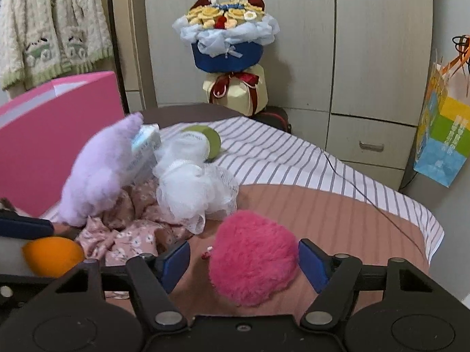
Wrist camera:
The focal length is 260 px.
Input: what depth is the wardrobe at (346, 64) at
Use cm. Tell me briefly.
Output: Roughly 72.8 cm.
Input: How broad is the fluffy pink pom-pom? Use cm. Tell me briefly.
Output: Maybe 5.4 cm.
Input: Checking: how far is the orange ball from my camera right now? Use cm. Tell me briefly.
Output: Looks like 12.8 cm.
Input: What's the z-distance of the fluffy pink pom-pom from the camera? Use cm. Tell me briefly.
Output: Somewhere near 13.8 cm.
